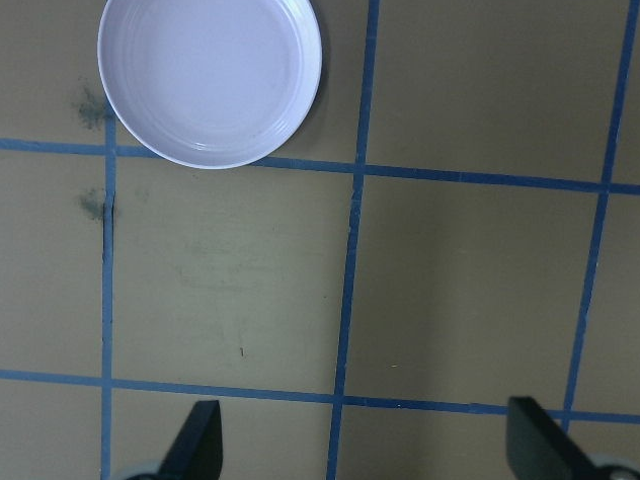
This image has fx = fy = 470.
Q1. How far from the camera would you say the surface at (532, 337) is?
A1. Maybe 0.475 m.

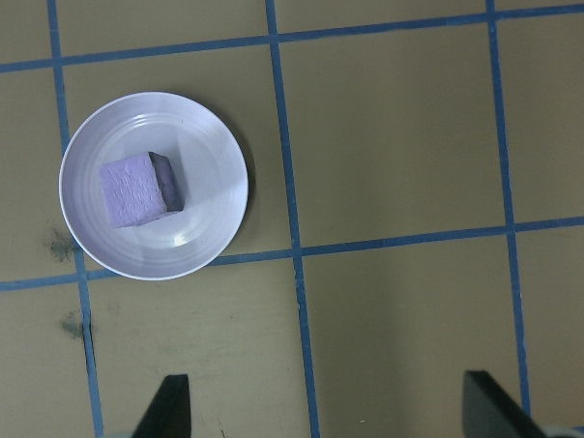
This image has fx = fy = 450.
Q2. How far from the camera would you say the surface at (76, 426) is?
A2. Maybe 0.497 m.

